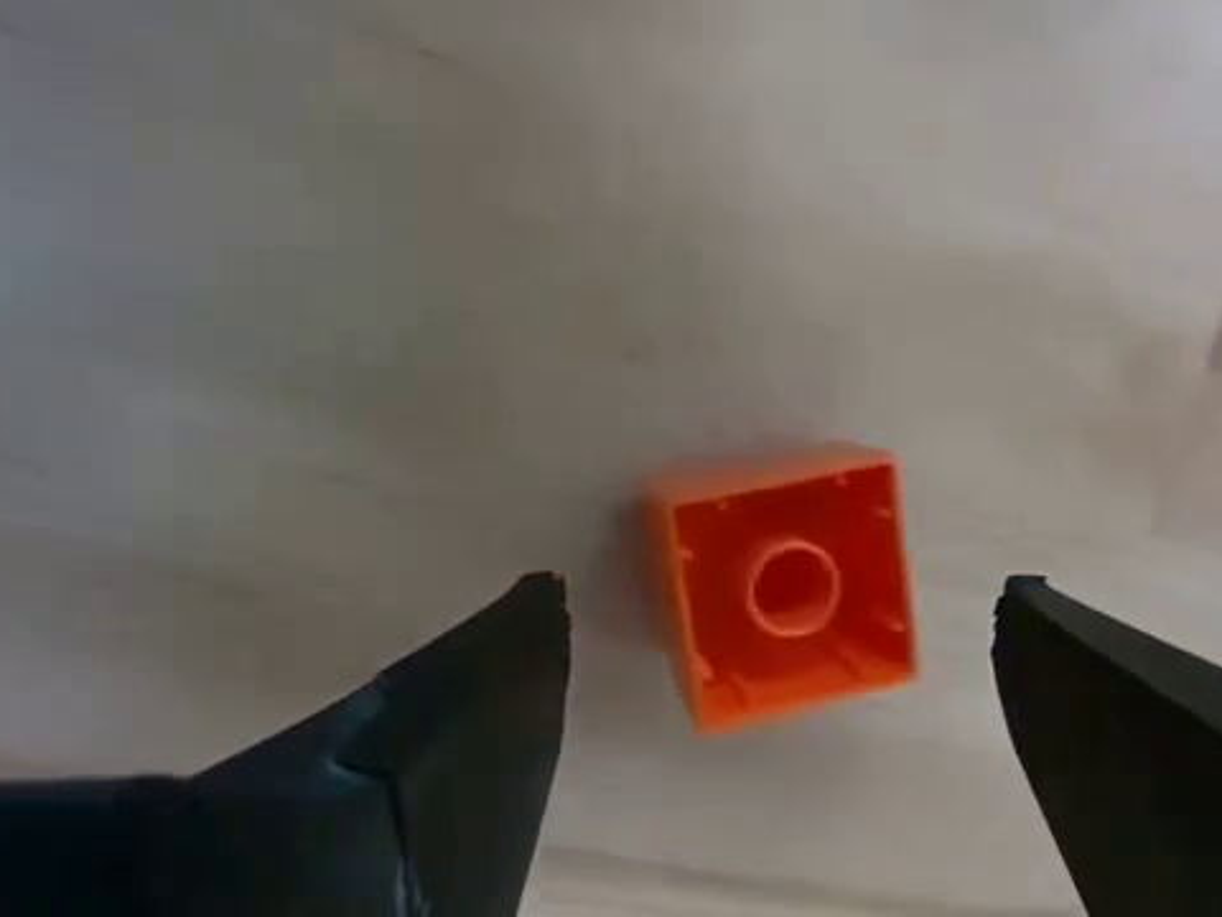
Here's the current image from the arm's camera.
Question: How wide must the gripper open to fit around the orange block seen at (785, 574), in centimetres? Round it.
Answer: 3 cm.

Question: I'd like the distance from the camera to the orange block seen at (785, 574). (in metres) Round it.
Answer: 0.11 m.

